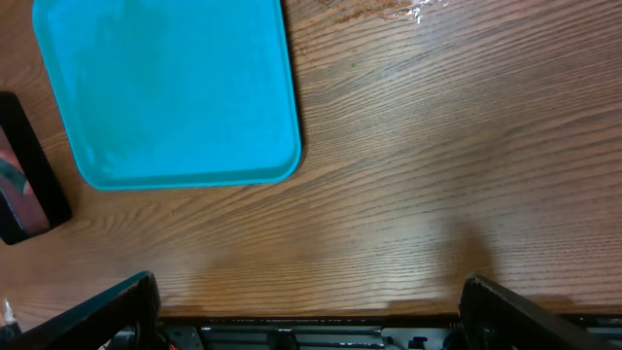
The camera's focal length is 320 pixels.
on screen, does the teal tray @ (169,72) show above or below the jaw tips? above
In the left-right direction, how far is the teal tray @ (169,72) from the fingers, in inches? 7.4 inches to the left
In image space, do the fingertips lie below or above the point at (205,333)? above
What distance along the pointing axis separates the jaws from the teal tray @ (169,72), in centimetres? around 36.7 centimetres
